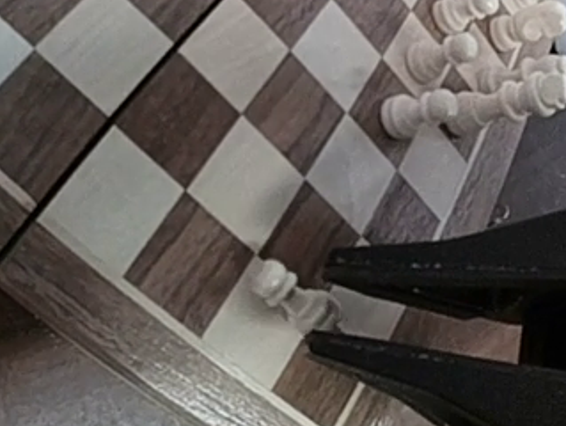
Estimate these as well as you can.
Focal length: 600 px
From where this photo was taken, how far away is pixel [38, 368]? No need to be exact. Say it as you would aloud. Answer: sixteen centimetres
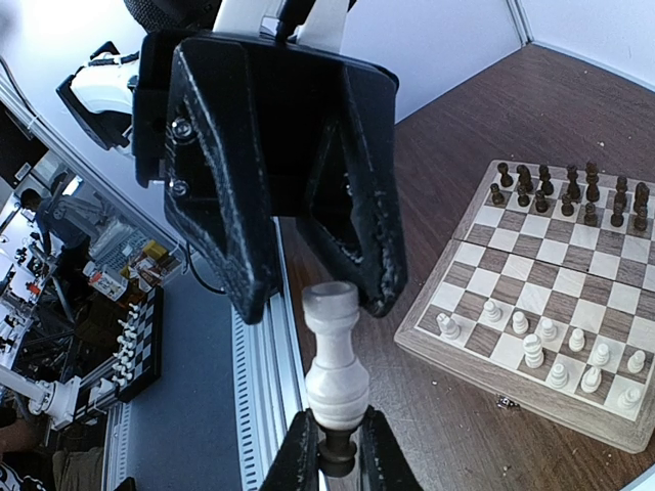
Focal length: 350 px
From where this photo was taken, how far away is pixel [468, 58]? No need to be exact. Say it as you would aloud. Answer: sixty-eight centimetres
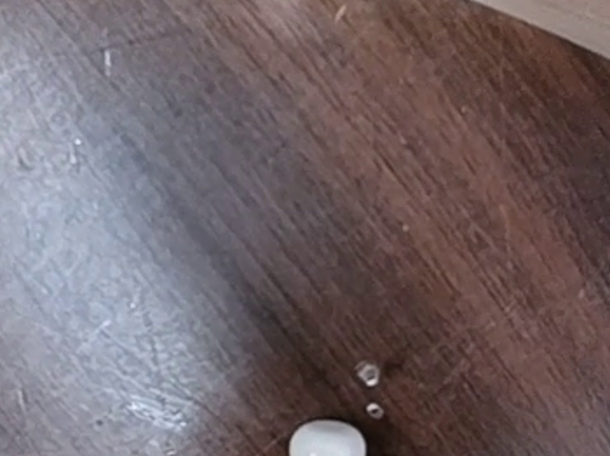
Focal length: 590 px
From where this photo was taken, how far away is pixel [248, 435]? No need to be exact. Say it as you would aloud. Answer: nine centimetres
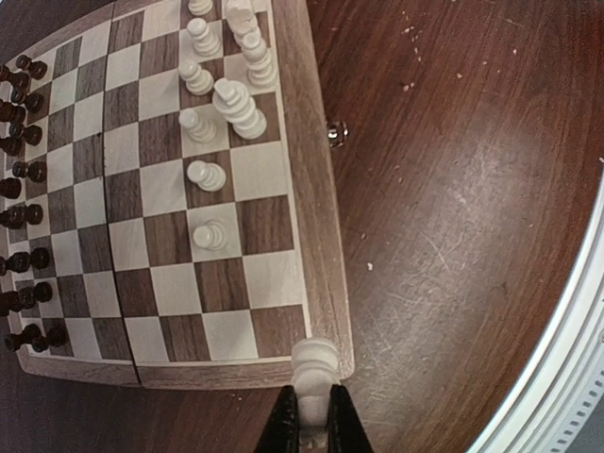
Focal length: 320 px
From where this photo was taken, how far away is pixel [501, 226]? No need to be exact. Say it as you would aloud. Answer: nineteen centimetres
